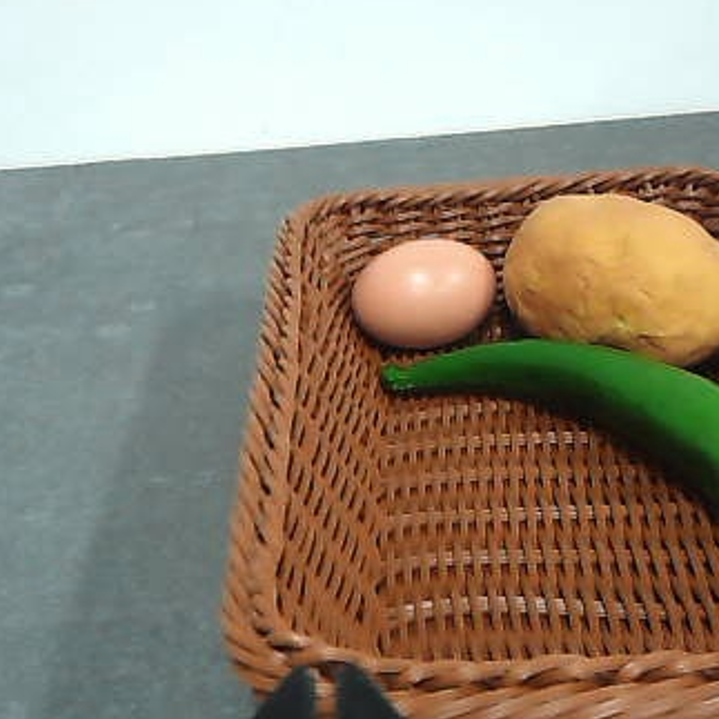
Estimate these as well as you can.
If the pale pink fruit at (x=426, y=292) slid steadily leftward across the picture while the green pepper at (x=644, y=421) stayed put, would their side-to-side gap shrink at first? Answer in JSON.
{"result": "no"}
To swap the orange round fruit at (x=626, y=274) and the pale pink fruit at (x=426, y=292), which way should someone at the camera slide the pale pink fruit at (x=426, y=292), right or left? Answer in JSON.
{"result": "right"}
If the photo is rotated 90 degrees clockwise, which ends up farther left: the green pepper at (x=644, y=421) or the orange round fruit at (x=626, y=274)? Answer in JSON.
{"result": "the green pepper"}
